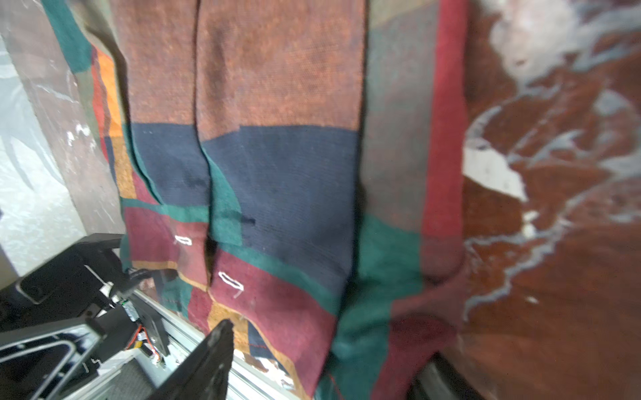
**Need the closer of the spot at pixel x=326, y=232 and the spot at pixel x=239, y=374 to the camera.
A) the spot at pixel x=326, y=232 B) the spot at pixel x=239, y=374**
A)

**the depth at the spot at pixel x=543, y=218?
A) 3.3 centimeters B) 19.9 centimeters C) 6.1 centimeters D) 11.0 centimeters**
C)

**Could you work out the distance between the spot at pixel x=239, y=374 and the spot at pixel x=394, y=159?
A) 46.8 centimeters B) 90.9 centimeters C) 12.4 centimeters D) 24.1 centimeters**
D)

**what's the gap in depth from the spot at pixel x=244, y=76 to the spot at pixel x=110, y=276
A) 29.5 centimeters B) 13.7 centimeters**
B)

